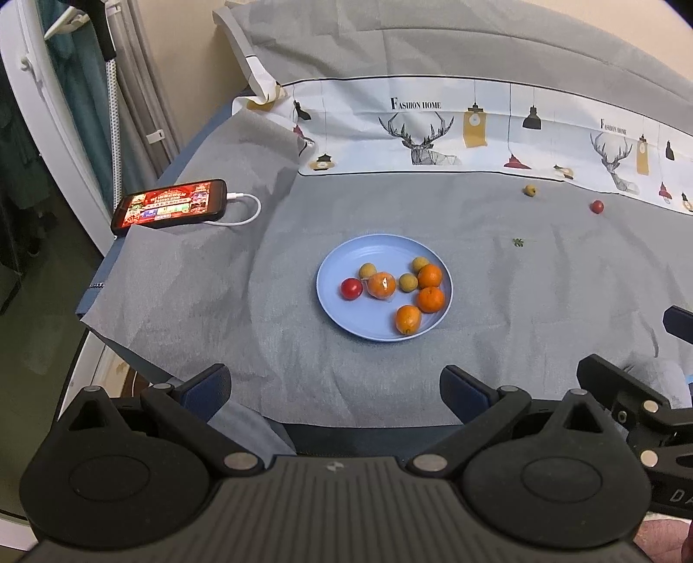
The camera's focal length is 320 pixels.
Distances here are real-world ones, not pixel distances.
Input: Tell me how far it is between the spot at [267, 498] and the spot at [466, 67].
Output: 844 millimetres
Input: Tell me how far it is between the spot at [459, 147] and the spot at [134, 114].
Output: 910 millimetres
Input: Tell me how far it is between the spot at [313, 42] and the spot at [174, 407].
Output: 786 millimetres
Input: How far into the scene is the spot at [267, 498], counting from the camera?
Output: 49 millimetres
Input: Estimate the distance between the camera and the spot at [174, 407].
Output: 78 millimetres
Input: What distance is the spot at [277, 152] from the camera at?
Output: 544 millimetres
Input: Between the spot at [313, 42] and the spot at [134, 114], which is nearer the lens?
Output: The spot at [313, 42]
